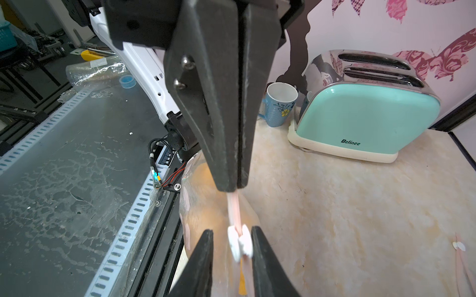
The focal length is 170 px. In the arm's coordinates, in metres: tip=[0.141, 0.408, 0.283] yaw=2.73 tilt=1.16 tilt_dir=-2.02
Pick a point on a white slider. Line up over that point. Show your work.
White slider: at (239, 242)
Going straight down, the gripper lands at: (233, 237)
Gap right in the picture ≈ 0.003 m
Gap up in the picture ≈ -0.004 m
Picture right, in the arm's axes = (cos(yaw), sin(yaw)) = (cos(2.73), sin(2.73)) = (-0.916, 0.400)
Picture up, in the arm's axes = (-sin(yaw), cos(yaw)) = (-0.400, -0.916)
Move = gap right × picture right + gap up × picture up = 0.003 × (-0.916, 0.400) + (-0.004) × (-0.400, -0.916) = (-0.001, 0.005) m
Target = tip + move = (0.141, 0.408) + (-0.001, 0.005) = (0.140, 0.413) m
Distance to move = √((-0.001)² + 0.005²) = 0.005 m
Lined up already (within 0.02 m)? 0.005 < 0.02, so yes
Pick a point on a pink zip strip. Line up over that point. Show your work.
Pink zip strip: at (234, 208)
Going straight down, the gripper lands at: (233, 237)
Gap right in the picture ≈ -0.001 m
Gap up in the picture ≈ 0.009 m
Picture right, in the arm's axes = (cos(yaw), sin(yaw)) = (cos(2.73), sin(2.73)) = (-0.916, 0.400)
Picture up, in the arm's axes = (-sin(yaw), cos(yaw)) = (-0.400, -0.916)
Move = gap right × picture right + gap up × picture up = -0.001 × (-0.916, 0.400) + 0.009 × (-0.400, -0.916) = (-0.003, -0.009) m
Target = tip + move = (0.141, 0.408) + (-0.003, -0.009) = (0.138, 0.399) m
Distance to move = √((-0.003)² + (-0.009)²) = 0.009 m
Lined up already (within 0.02 m)? 0.009 < 0.02, so yes
